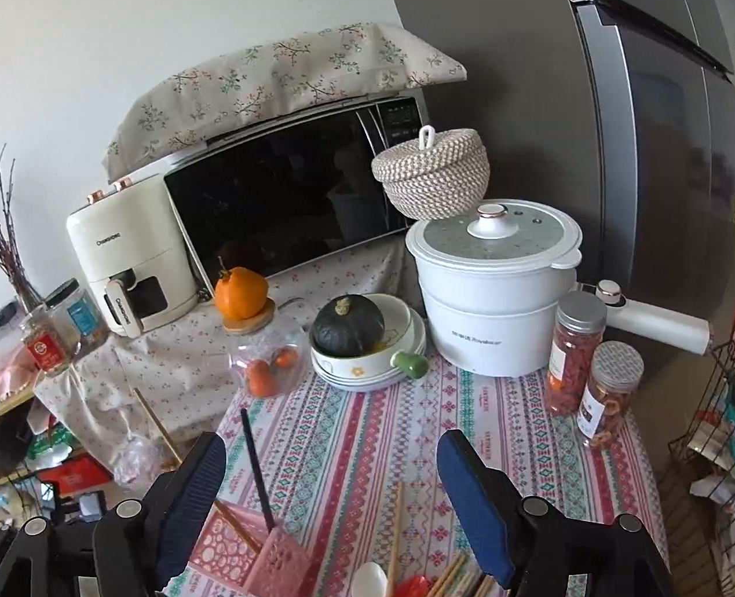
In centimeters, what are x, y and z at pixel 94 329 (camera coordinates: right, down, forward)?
(-58.3, 4.9, 60.1)

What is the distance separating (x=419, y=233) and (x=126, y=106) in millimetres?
762

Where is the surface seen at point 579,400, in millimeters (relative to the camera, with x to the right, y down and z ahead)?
(253, 110, 355)

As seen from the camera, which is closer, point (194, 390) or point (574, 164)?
point (574, 164)

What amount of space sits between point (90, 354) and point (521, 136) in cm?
97.8

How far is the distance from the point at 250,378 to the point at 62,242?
2.274 ft

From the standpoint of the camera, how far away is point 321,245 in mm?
630

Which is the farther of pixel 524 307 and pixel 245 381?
pixel 245 381

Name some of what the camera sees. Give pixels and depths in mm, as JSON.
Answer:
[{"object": "orange", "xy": [241, 295], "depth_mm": 465}, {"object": "tabletop", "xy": [331, 428], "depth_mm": 448}, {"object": "green squash", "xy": [347, 326], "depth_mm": 471}]

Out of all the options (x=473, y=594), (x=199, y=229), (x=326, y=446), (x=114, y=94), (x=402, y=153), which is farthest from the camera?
(x=114, y=94)

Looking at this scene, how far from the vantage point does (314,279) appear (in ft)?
2.23

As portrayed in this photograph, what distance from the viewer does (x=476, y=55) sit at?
0.58m

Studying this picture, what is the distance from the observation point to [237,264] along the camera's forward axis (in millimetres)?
585

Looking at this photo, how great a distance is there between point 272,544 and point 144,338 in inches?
21.71

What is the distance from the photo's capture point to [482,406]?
0.43 m

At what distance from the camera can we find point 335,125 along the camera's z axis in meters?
0.54

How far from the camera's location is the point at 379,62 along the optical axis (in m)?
0.49

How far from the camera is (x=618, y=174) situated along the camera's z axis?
41.7 centimetres
